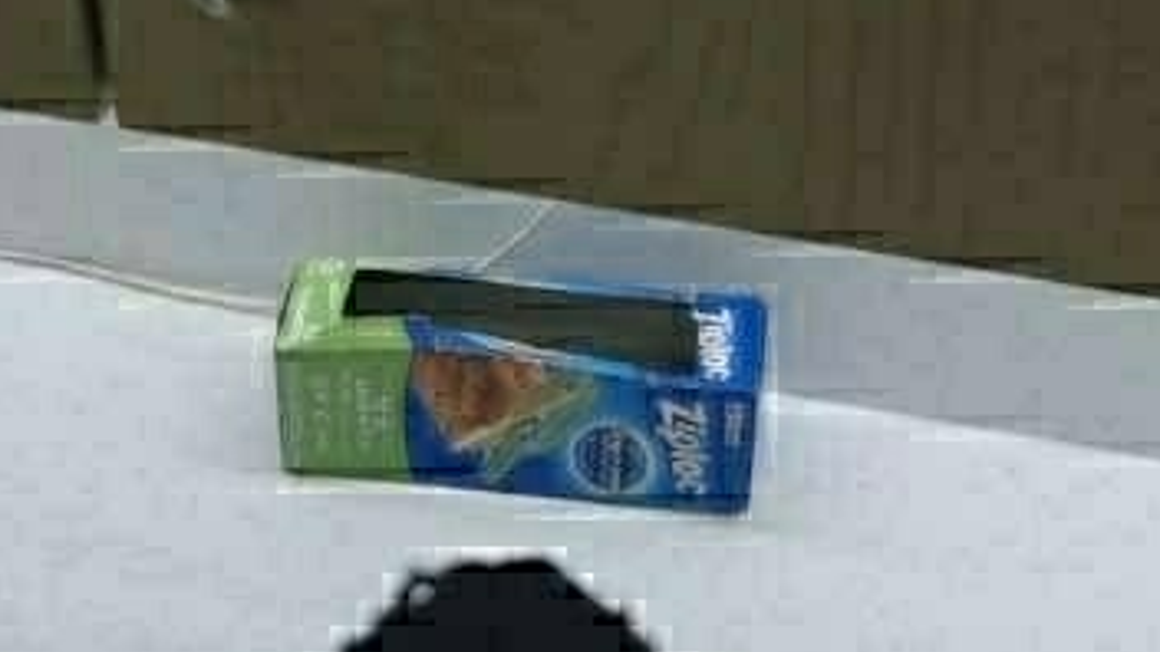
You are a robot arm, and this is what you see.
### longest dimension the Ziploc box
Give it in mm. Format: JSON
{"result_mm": 167}

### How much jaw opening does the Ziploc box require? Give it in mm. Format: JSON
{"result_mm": 76}

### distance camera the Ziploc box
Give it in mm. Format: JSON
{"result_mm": 745}

